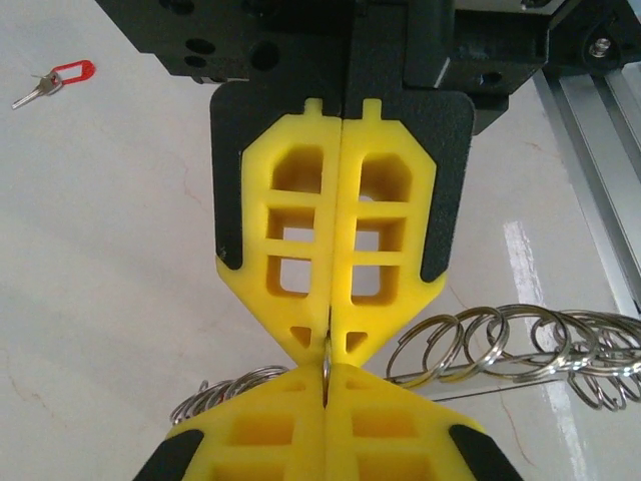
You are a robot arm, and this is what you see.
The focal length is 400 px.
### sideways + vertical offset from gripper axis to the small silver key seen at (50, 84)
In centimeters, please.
left: 26.7 cm, up: 4.4 cm

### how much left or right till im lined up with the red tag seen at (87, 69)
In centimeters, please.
left: 23.2 cm

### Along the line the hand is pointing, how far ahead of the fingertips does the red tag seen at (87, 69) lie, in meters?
approximately 0.344 m

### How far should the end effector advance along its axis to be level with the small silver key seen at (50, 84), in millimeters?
approximately 336 mm

